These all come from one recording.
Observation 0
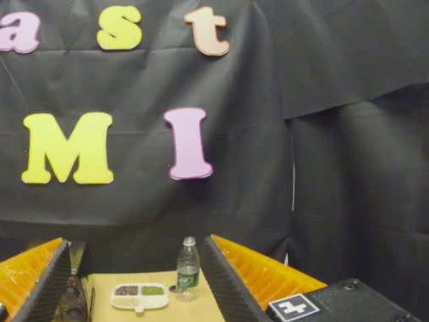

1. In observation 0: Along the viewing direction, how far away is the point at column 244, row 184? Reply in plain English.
The point at column 244, row 184 is at a depth of 114.0 centimetres.
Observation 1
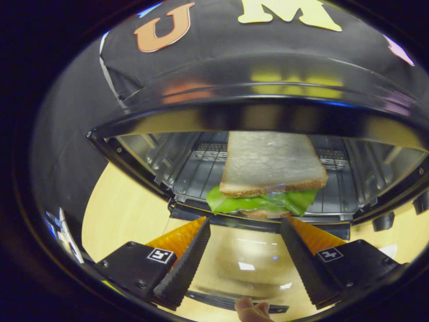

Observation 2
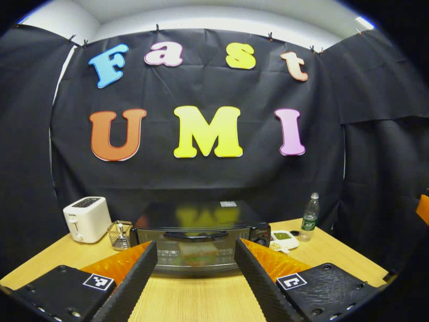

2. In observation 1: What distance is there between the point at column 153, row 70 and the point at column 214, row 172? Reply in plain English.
Taking depth into account, the point at column 153, row 70 and the point at column 214, row 172 are 48.7 centimetres apart.
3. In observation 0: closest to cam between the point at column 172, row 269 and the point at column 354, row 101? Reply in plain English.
From the camera's viewpoint, the closer of the point at column 172, row 269 and the point at column 354, row 101 is the point at column 354, row 101.
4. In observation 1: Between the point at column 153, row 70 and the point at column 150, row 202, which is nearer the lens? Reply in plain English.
Measured from the camera, the closer of the point at column 150, row 202 and the point at column 153, row 70 is the point at column 150, row 202.
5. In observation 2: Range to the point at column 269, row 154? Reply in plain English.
Looking through the camera, the point at column 269, row 154 is about 83.3 centimetres away.
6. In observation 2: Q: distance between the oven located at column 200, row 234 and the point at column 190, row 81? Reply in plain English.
The oven located at column 200, row 234 and the point at column 190, row 81 are 79.7 centimetres apart.
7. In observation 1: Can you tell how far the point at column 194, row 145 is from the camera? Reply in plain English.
The point at column 194, row 145 sits 23.5 centimetres from the camera.
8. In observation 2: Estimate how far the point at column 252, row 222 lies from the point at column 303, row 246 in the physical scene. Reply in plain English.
The real-world distance between the point at column 303, row 246 and the point at column 252, row 222 is approximately 31.2 centimetres.
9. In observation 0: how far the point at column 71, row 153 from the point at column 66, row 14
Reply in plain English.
The point at column 71, row 153 and the point at column 66, row 14 are 71.0 centimetres apart.
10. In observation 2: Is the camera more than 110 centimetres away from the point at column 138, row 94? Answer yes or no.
No
